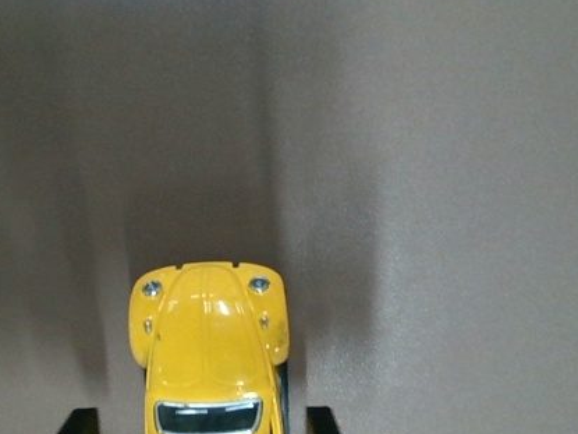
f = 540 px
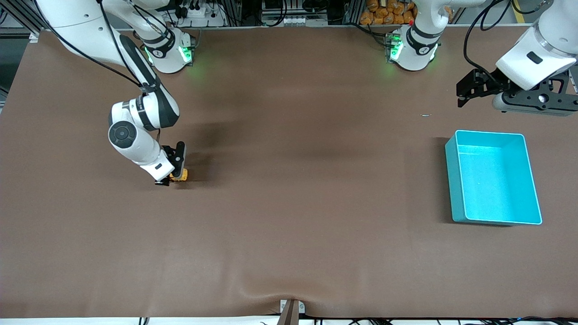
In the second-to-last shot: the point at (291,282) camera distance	173 mm
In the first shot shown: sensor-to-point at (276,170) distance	167 mm
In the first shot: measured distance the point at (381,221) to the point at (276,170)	37 mm
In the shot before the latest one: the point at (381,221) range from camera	171 mm
